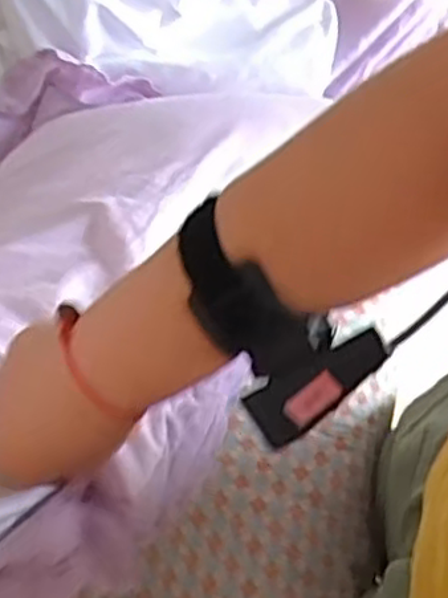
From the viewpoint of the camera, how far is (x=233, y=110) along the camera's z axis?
24.94 inches

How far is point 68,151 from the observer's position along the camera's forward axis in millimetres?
648

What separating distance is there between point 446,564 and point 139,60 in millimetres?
592

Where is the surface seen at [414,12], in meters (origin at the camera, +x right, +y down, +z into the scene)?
(0.202, -0.304, 0.881)

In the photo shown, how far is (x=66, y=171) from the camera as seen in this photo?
24.11 inches

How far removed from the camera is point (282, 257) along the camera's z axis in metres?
0.350

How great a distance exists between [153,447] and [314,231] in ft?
0.675

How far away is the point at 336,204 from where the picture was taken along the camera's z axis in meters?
0.337

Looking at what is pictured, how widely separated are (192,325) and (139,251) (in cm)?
18.3

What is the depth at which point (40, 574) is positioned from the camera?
0.445 m

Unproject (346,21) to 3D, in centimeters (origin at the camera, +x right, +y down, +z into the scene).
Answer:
(12.8, -29.0, 86.7)

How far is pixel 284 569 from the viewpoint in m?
0.705

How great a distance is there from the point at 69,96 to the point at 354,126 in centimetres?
55.5

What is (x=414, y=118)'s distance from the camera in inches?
12.49

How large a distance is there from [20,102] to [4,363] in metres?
0.457

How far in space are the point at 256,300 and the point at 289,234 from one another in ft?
0.101

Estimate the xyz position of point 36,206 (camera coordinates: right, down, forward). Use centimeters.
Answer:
(-13.3, -6.6, 58.7)

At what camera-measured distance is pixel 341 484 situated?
0.751 metres
